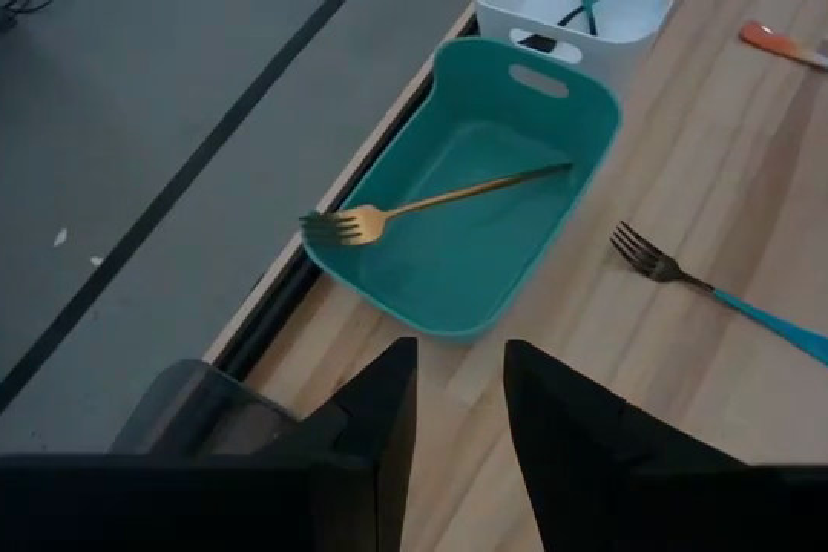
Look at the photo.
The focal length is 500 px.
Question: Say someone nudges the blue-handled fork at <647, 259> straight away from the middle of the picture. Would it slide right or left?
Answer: right

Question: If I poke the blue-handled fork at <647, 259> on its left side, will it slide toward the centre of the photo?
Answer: no

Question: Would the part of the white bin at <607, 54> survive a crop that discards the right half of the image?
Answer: no

